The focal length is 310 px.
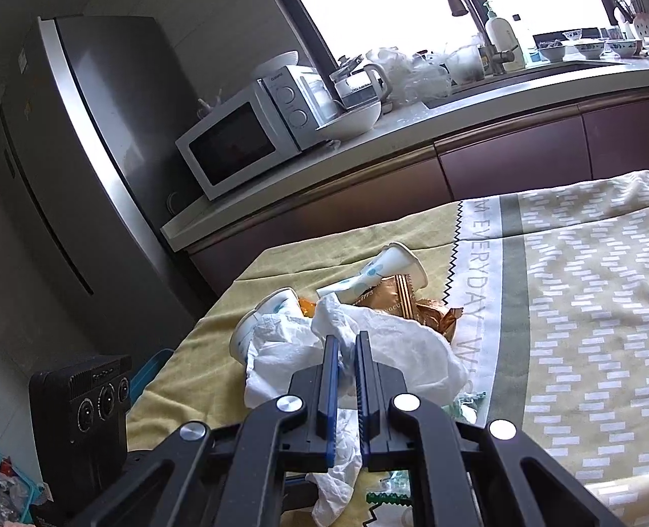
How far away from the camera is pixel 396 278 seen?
8.68 inches

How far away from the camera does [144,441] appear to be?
269mm

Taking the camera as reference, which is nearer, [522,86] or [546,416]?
[546,416]

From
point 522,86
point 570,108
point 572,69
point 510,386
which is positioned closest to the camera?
point 510,386

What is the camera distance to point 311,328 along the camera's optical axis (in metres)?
0.135

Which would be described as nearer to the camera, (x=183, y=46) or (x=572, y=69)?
(x=572, y=69)

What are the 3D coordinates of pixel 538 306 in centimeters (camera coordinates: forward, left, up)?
(18.9, -15.8, -3.2)

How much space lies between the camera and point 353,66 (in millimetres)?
914

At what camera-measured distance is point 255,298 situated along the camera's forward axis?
42.5 centimetres

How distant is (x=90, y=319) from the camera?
1.112 m

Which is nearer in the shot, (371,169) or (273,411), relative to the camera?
(273,411)

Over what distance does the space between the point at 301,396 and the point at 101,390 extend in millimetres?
124

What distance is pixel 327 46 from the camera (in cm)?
103.6

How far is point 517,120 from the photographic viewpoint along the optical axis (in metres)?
0.471

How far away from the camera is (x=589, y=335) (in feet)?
0.474

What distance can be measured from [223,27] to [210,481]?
1400 mm

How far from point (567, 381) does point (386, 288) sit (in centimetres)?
14.0

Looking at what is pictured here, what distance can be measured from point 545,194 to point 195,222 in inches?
33.30

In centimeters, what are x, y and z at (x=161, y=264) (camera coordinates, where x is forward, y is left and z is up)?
(82.3, 47.7, -0.1)

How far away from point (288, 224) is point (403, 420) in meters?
0.676

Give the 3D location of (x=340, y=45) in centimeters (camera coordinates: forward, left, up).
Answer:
(103.6, -5.0, 88.9)

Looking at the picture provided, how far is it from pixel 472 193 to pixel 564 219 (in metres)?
0.361

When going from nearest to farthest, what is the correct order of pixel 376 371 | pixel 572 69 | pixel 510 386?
pixel 376 371
pixel 510 386
pixel 572 69
